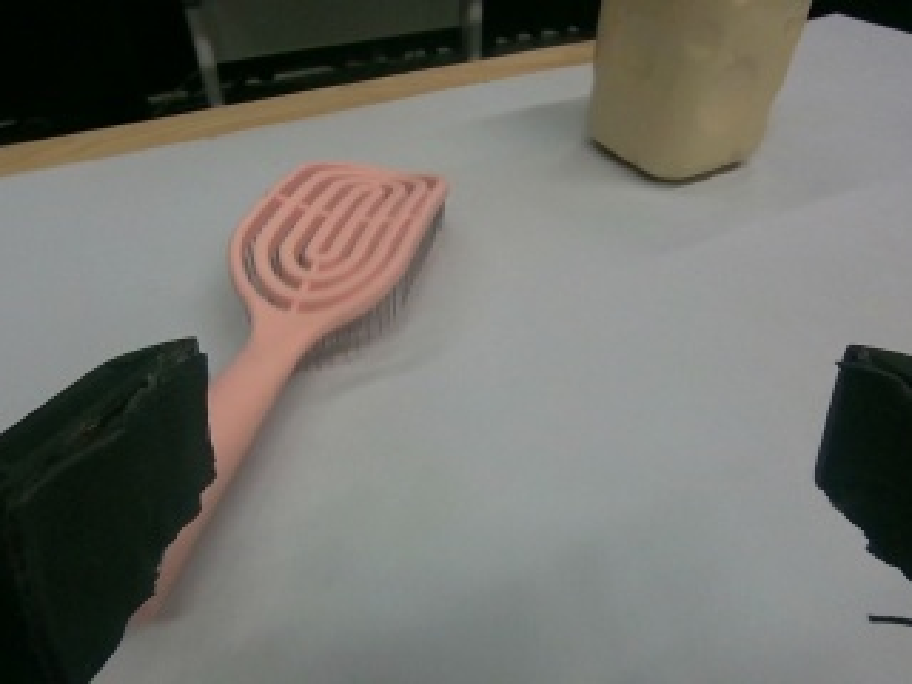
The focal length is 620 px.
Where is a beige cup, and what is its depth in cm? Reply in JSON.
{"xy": [693, 55], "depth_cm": 29.4}
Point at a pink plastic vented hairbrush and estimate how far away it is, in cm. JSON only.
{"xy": [332, 237], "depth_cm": 24.8}
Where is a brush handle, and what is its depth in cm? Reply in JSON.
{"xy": [243, 391], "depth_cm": 19.2}
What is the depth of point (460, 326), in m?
0.255
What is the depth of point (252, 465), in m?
0.203
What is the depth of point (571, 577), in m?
0.176
